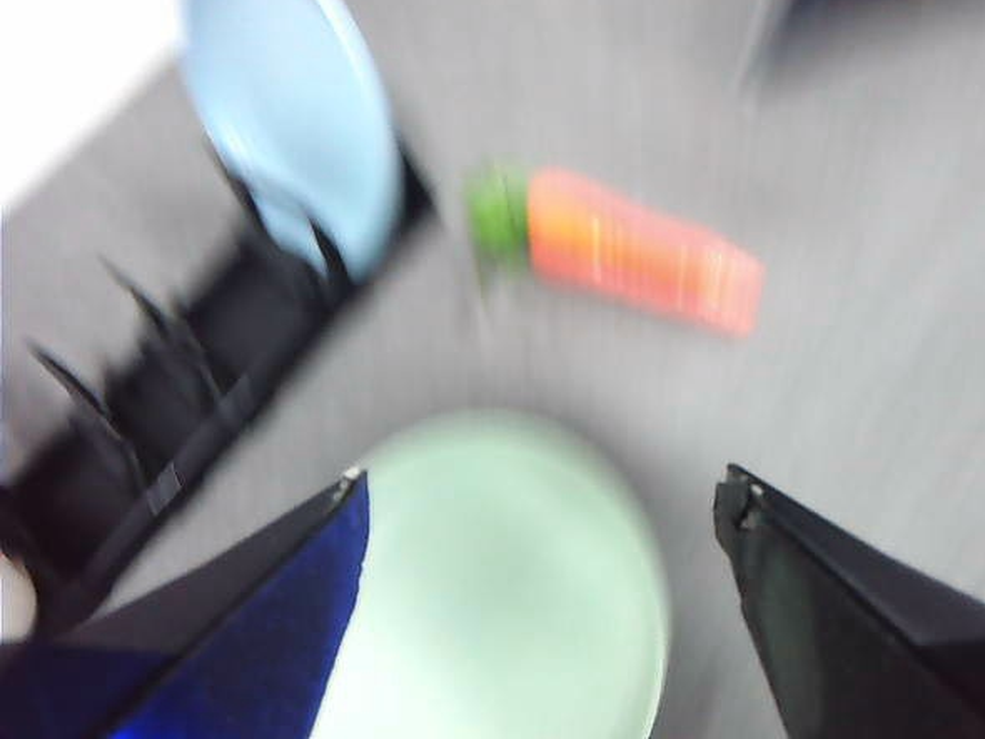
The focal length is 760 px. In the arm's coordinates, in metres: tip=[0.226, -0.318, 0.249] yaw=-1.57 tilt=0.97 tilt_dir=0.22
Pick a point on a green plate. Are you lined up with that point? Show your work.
Green plate: at (500, 589)
Where the gripper would land if it went straight down: (721, 697)
Error right in the image ≈ -0.102 m
Error up in the image ≈ 0.051 m
Image right, in the arm's axes = (cos(yaw), sin(yaw)) = (cos(-1.57), sin(-1.57)) = (0.001, -1.000)
Image up, in the arm's axes = (-sin(yaw), cos(yaw)) = (1.000, 0.001)
Move = error right × image right + error up × image up = -0.102 × (0.001, -1.000) + 0.051 × (1.000, 0.001) = (0.051, 0.102) m
Target = tip + move = (0.226, -0.318) + (0.051, 0.102) = (0.277, -0.216) m
Length of the move = √(0.051² + 0.102²) = 0.114 m
Lined up (within 0.02 m)? 0.114 ≥ 0.02, so no
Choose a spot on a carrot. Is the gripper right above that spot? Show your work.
Carrot: at (643, 256)
Where the gripper would land if it went straight down: (721, 697)
Error right in the image ≈ -0.014 m
Error up in the image ≈ 0.234 m
Image right, in the arm's axes = (cos(yaw), sin(yaw)) = (cos(-1.57), sin(-1.57)) = (0.001, -1.000)
Image up, in the arm's axes = (-sin(yaw), cos(yaw)) = (1.000, 0.001)
Move = error right × image right + error up × image up = -0.014 × (0.001, -1.000) + 0.234 × (1.000, 0.001) = (0.234, 0.014) m
Target = tip + move = (0.226, -0.318) + (0.234, 0.014) = (0.460, -0.304) m
Length of the move = √(0.234² + 0.014²) = 0.234 m
Lined up (within 0.02 m)? 0.234 ≥ 0.02, so no
